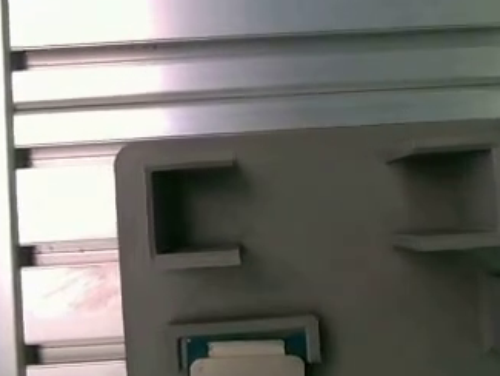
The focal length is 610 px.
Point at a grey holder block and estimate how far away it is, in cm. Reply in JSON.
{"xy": [457, 179], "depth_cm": 23.9}
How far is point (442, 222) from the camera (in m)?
0.243
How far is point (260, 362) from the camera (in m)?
0.225
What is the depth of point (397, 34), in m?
0.253
